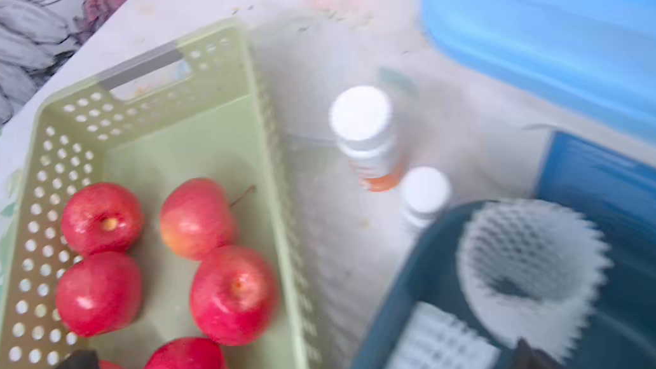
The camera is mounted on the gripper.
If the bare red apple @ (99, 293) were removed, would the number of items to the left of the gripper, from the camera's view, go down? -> yes
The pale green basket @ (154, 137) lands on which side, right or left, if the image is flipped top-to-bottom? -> left
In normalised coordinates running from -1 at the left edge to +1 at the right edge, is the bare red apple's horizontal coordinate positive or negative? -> negative
